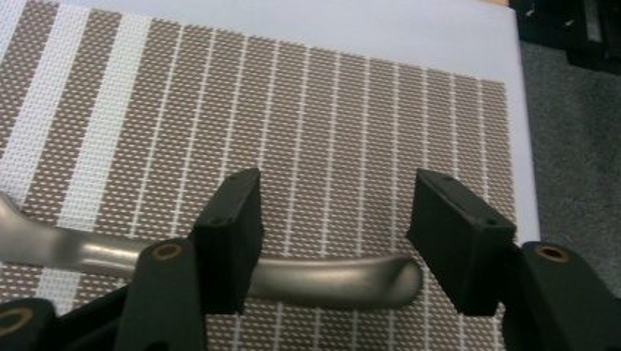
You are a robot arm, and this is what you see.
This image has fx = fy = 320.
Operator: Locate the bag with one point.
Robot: No bag visible
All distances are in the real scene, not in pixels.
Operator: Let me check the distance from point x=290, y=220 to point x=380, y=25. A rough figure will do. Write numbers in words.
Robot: Four inches
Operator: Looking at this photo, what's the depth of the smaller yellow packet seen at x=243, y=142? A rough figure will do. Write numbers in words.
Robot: Not in this picture
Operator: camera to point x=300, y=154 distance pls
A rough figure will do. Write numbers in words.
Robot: Five inches
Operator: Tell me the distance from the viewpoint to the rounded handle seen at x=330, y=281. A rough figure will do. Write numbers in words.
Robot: Four inches
